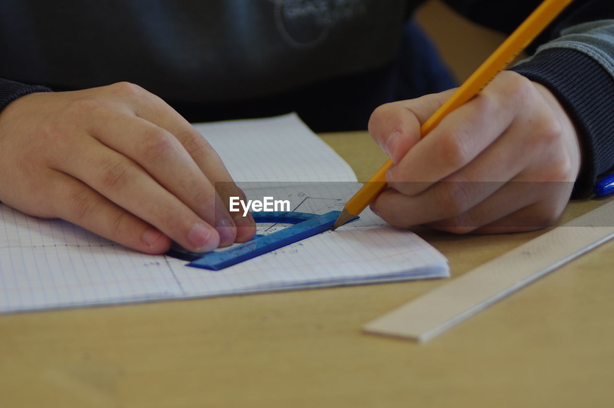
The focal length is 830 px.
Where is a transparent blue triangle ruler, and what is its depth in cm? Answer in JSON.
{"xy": [264, 241], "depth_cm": 44.8}
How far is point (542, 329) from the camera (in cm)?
37.2
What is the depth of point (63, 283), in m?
0.406
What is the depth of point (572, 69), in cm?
51.6
